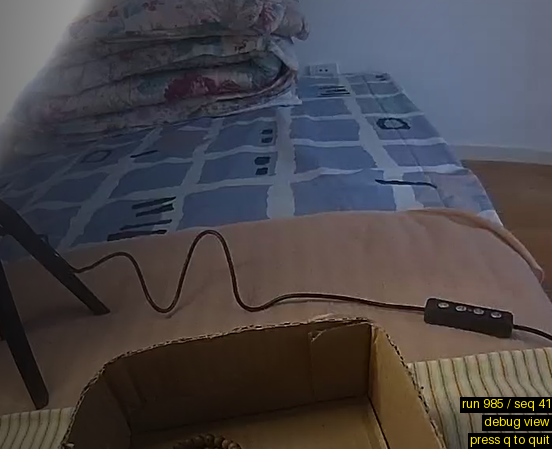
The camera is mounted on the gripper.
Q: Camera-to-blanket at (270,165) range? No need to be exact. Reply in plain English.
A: From where the picture was taken, the blanket at (270,165) is about 0.75 m away.
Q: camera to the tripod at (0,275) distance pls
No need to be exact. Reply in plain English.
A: The tripod at (0,275) has a depth from the camera of 0.33 m.
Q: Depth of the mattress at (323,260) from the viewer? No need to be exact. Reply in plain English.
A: The mattress at (323,260) lies at roughly 0.45 m from the camera.
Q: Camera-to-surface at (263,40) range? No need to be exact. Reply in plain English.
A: Seen from the camera, the surface at (263,40) lies at a depth of 1.00 m.
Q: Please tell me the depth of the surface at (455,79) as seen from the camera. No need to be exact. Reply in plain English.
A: The z-distance from the camera to the surface at (455,79) is 1.50 m.
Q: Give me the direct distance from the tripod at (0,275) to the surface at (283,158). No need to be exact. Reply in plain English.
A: In the real scene, the tripod at (0,275) and the surface at (283,158) are separated by 0.51 m, point to point.
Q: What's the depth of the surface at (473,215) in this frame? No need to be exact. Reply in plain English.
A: The surface at (473,215) lies at roughly 0.51 m from the camera.
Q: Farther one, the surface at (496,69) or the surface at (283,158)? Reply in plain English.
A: Between the surface at (496,69) and the surface at (283,158), the greater distance from the camera belongs to the surface at (496,69).
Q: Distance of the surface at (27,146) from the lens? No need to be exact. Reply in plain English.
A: In camera coordinates, the surface at (27,146) has a depth of 1.11 m.
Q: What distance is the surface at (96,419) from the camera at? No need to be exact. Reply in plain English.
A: The range from the camera to the surface at (96,419) is 0.24 m.
